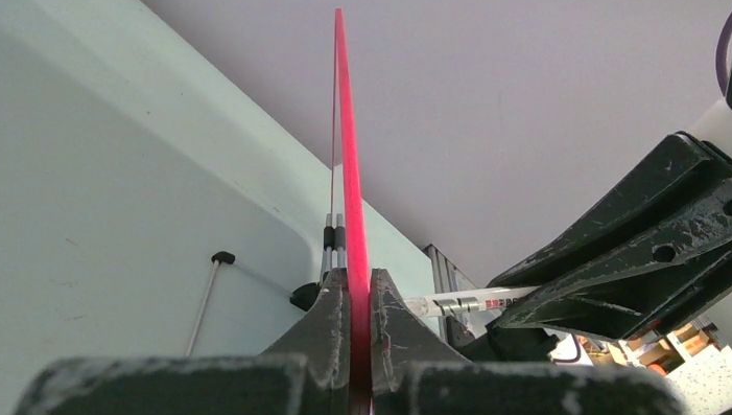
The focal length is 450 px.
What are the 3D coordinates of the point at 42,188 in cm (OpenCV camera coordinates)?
(-26.5, -1.5, 36.7)

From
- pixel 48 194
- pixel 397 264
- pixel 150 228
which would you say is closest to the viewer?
pixel 48 194

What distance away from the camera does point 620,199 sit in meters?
0.225

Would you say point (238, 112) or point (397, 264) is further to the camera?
point (397, 264)

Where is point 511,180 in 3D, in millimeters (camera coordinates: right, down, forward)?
(281, -52, 868)

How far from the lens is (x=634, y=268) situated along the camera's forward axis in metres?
0.208

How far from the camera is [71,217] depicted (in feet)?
1.209

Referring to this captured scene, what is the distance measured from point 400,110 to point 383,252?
259mm

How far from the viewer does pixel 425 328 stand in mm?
90

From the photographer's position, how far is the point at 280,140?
76.8 centimetres

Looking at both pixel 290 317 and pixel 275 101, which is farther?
pixel 275 101

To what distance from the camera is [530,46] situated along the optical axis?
0.756 meters

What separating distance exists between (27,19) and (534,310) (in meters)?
0.592

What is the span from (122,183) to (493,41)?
0.607 meters

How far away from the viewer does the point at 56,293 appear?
31.9 centimetres

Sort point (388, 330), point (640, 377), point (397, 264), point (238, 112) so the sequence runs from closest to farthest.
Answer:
1. point (640, 377)
2. point (388, 330)
3. point (238, 112)
4. point (397, 264)

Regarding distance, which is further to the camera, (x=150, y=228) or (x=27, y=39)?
(x=27, y=39)

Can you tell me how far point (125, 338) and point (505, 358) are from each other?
0.474 m

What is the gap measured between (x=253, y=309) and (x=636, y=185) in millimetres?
356

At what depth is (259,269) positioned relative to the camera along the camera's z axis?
1.638 ft

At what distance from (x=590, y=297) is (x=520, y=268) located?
0.039 m

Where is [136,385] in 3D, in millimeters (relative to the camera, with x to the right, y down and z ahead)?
(-17, 13, 34)

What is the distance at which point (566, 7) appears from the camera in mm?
726
